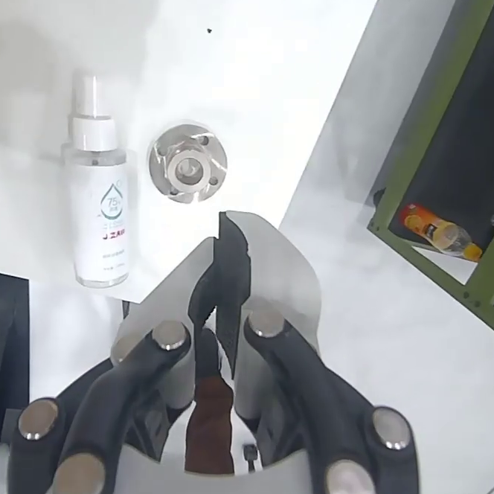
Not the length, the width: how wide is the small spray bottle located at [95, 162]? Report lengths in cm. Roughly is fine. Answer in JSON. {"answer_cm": 4}
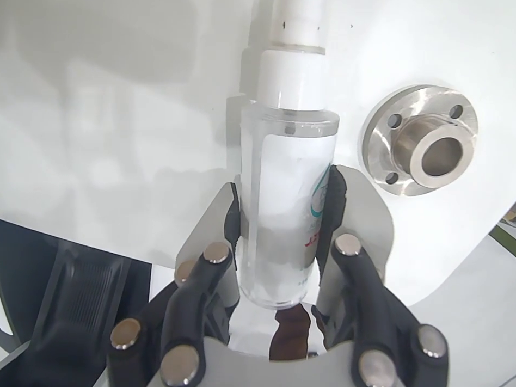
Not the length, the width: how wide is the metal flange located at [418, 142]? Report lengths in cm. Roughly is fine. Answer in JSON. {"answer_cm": 5}
